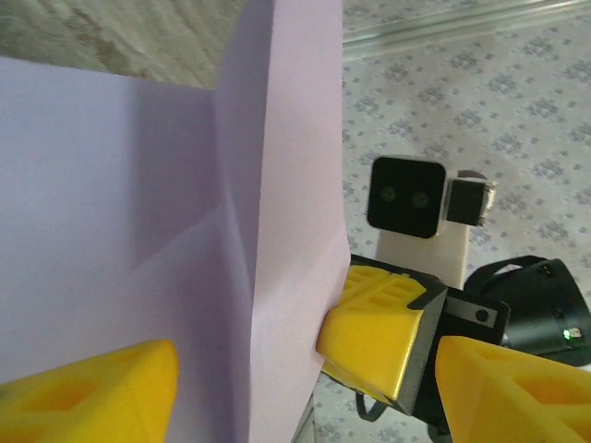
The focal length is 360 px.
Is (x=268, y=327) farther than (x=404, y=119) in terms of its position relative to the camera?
No

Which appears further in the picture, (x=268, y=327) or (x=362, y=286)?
(x=362, y=286)

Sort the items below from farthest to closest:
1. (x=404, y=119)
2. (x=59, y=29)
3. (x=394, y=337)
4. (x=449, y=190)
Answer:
(x=404, y=119) > (x=59, y=29) > (x=449, y=190) > (x=394, y=337)

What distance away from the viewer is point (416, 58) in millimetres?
722

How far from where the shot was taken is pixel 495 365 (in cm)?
7.2

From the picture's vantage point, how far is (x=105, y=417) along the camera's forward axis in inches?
2.43

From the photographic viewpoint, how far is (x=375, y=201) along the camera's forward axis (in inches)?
8.13

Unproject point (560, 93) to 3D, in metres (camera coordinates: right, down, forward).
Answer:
(0.467, -0.231, 0.643)

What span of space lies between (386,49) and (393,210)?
65.0 cm

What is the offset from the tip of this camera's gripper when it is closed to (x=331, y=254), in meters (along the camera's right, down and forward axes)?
(0.009, -0.024, 0.026)

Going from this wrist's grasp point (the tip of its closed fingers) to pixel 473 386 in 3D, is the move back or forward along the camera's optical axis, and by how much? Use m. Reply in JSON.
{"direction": "back", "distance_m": 0.019}

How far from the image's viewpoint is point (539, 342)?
0.22 meters

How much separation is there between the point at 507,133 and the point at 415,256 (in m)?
0.59

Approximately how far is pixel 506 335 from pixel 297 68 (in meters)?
0.22

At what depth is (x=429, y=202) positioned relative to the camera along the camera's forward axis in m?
0.19

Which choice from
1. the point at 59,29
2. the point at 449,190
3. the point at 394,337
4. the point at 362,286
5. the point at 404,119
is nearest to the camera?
the point at 394,337

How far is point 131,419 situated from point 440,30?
0.81 metres

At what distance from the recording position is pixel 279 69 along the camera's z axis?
75 millimetres

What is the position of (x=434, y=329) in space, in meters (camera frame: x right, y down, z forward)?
(0.059, 0.047, 0.158)

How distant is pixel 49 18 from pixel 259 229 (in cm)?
26.9

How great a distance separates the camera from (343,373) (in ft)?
0.46

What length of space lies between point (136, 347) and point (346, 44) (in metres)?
0.78

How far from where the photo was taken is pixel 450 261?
0.645ft

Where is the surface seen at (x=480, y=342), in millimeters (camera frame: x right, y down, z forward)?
(42, 28, 84)

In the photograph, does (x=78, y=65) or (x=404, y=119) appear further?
(x=404, y=119)

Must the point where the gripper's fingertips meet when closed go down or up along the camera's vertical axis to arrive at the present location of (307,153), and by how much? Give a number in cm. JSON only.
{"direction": "up", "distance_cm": 5.2}

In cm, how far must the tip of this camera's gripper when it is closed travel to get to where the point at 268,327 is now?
1.6
